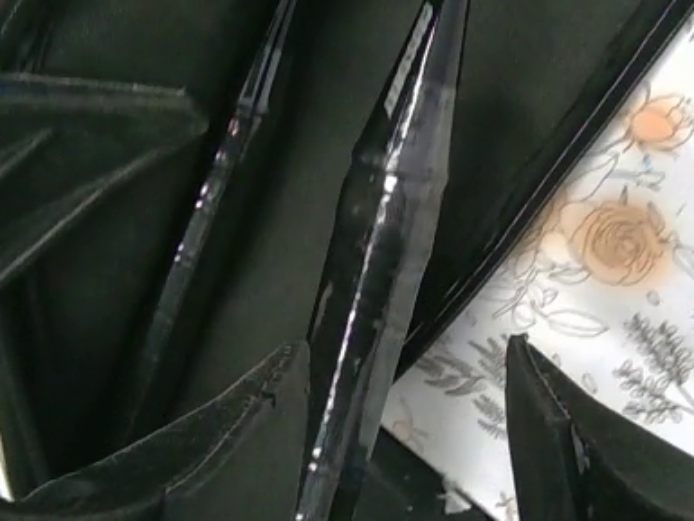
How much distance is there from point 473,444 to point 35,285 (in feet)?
0.52

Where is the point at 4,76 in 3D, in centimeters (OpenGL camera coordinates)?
(-7.6, 4.1, -16.5)

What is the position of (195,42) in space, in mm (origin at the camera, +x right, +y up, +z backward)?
(-39, 56, -187)

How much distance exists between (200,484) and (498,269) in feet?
0.60

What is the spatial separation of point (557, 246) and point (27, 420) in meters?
0.18

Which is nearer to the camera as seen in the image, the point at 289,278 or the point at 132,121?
the point at 132,121

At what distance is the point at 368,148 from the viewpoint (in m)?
0.17

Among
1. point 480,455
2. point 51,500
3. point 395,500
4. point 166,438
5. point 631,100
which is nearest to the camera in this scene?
point 51,500

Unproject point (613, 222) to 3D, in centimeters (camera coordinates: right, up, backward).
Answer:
(8.5, 1.2, -21.9)

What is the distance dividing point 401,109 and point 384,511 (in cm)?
18.9

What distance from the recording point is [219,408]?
106 mm

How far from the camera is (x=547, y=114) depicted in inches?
8.89

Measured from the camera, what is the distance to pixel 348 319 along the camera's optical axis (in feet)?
0.59

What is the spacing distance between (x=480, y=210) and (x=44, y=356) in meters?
0.15

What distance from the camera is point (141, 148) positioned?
18.7 cm

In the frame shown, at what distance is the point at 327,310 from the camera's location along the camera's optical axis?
184mm

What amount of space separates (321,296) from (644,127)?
0.366ft

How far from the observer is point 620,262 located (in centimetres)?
21.9

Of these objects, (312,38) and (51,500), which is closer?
(51,500)

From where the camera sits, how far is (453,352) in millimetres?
261

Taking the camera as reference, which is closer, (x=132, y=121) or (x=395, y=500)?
(x=132, y=121)

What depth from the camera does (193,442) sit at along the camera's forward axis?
0.09 meters

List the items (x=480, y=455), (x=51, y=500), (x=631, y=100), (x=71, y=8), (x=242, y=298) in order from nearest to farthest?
(x=51, y=500), (x=71, y=8), (x=631, y=100), (x=480, y=455), (x=242, y=298)
